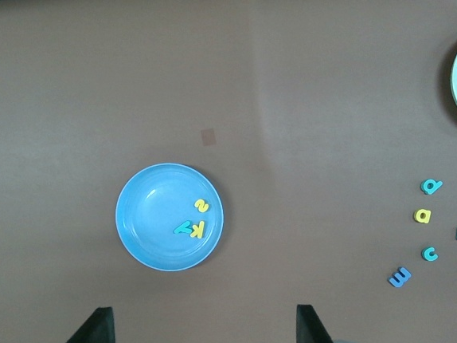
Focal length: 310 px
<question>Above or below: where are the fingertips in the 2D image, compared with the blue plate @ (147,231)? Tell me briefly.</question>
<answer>In the 2D image, the fingertips are below the blue plate @ (147,231).</answer>
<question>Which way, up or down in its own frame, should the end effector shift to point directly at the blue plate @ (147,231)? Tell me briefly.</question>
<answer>Go down.</answer>
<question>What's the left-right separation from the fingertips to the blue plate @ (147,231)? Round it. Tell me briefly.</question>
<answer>About 14 cm to the left, I think.</answer>
